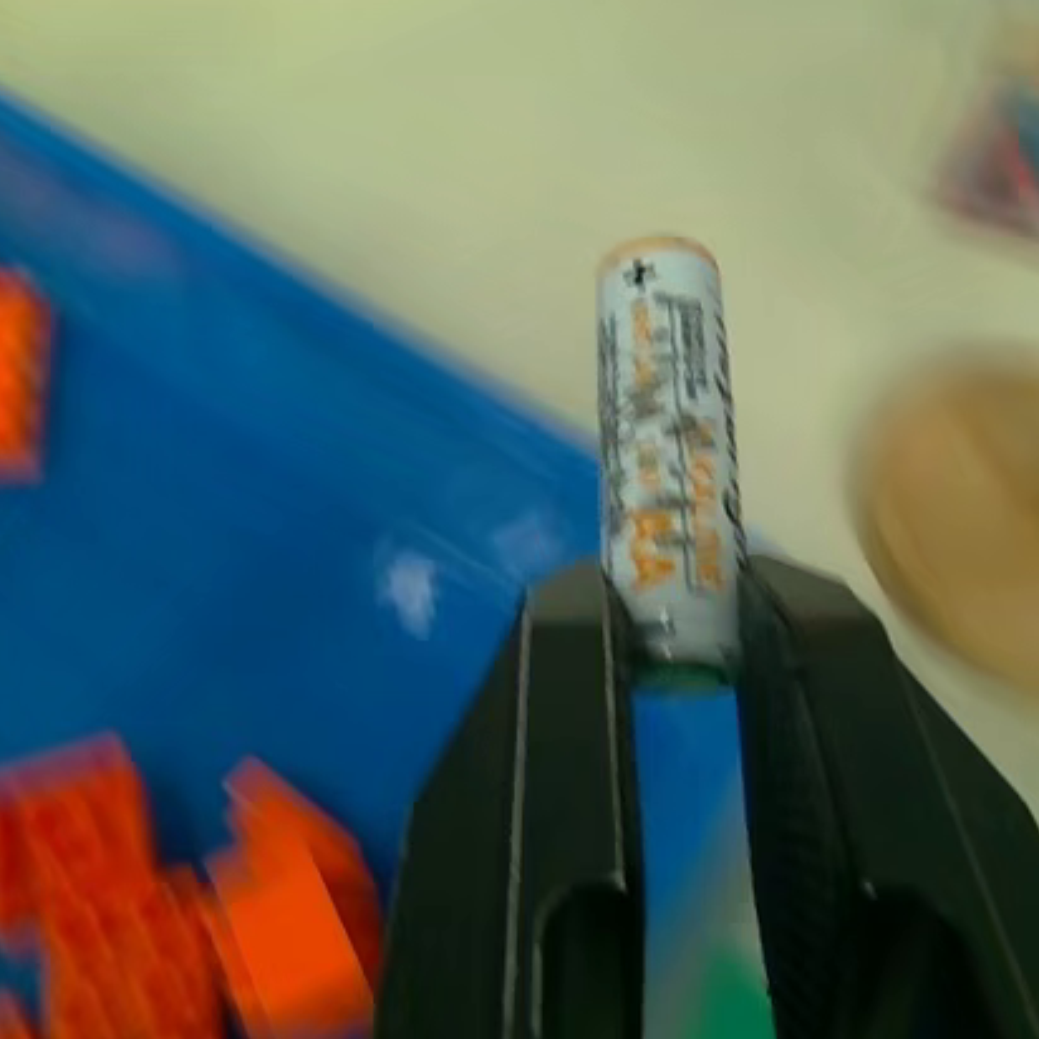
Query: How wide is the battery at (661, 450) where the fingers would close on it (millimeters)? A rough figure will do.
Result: I'd say 14 millimetres.
